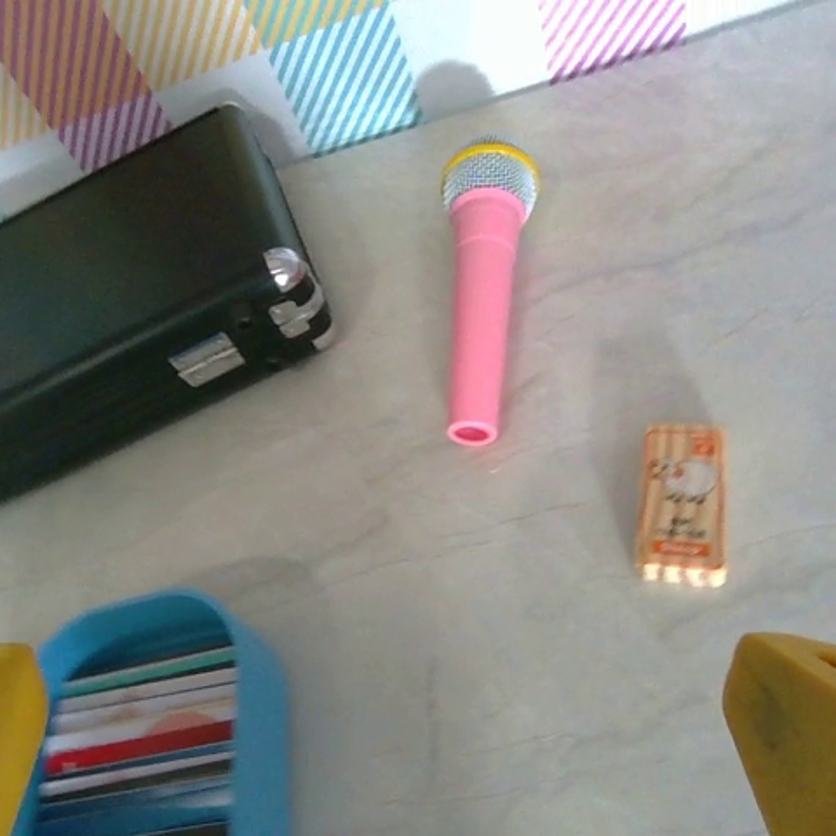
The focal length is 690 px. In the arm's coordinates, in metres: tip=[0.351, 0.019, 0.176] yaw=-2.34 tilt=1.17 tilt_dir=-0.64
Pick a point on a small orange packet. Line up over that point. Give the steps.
Small orange packet: at (683, 504)
Going straight down, the gripper lands: below the picture
Gap right in the picture ≈ 0.070 m
Gap up in the picture ≈ 0.101 m
Picture right, in the arm's axes = (cos(yaw), sin(yaw)) = (cos(-2.34), sin(-2.34)) = (-0.696, -0.718)
Picture up, in the arm's axes = (-sin(yaw), cos(yaw)) = (0.718, -0.696)
Move = gap right × picture right + gap up × picture up = 0.070 × (-0.696, -0.718) + 0.101 × (0.718, -0.696) = (0.024, -0.121) m
Target = tip + move = (0.351, 0.019) + (0.024, -0.121) = (0.375, -0.102) m
Distance to move = √(0.024² + (-0.121)²) = 0.123 m
Lined up before the move (within 0.02 m)? 0.123 ≥ 0.02, so no
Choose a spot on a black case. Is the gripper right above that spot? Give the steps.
Black case: at (49, 331)
Going straight down, the gripper lands: below the picture
Gap right in the picture ≈ -0.210 m
Gap up in the picture ≈ 0.233 m
Picture right, in the arm's axes = (cos(yaw), sin(yaw)) = (cos(-2.34), sin(-2.34)) = (-0.696, -0.718)
Picture up, in the arm's axes = (-sin(yaw), cos(yaw)) = (0.718, -0.696)
Move = gap right × picture right + gap up × picture up = -0.210 × (-0.696, -0.718) + 0.233 × (0.718, -0.696) = (0.313, -0.011) m
Target = tip + move = (0.351, 0.019) + (0.313, -0.011) = (0.664, 0.008) m
Distance to move = √(0.313² + (-0.011)²) = 0.313 m
Lined up (within 0.02 m)? 0.313 ≥ 0.02, so no
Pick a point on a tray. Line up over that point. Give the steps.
Tray: at (253, 697)
Going straight down, the gripper lands: below the picture
Gap right in the picture ≈ -0.086 m
Gap up in the picture ≈ 0.045 m
Picture right, in the arm's axes = (cos(yaw), sin(yaw)) = (cos(-2.34), sin(-2.34)) = (-0.696, -0.718)
Picture up, in the arm's axes = (-sin(yaw), cos(yaw)) = (0.718, -0.696)
Move = gap right × picture right + gap up × picture up = -0.086 × (-0.696, -0.718) + 0.045 × (0.718, -0.696) = (0.092, 0.030) m
Target = tip + move = (0.351, 0.019) + (0.092, 0.030) = (0.443, 0.049) m
Distance to move = √(0.092² + 0.030²) = 0.097 m
Lined up before the move (within 0.02 m)? 0.097 ≥ 0.02, so no
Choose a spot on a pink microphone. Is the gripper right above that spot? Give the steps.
Pink microphone: at (481, 296)
Going straight down, the gripper lands: below the picture
Gap right in the picture ≈ 0.012 m
Gap up in the picture ≈ 0.218 m
Picture right, in the arm's axes = (cos(yaw), sin(yaw)) = (cos(-2.34), sin(-2.34)) = (-0.696, -0.718)
Picture up, in the arm's axes = (-sin(yaw), cos(yaw)) = (0.718, -0.696)
Move = gap right × picture right + gap up × picture up = 0.012 × (-0.696, -0.718) + 0.218 × (0.718, -0.696) = (0.148, -0.160) m
Target = tip + move = (0.351, 0.019) + (0.148, -0.160) = (0.499, -0.141) m
Distance to move = √(0.148² + (-0.160)²) = 0.218 m
Lined up (within 0.02 m)? 0.218 ≥ 0.02, so no
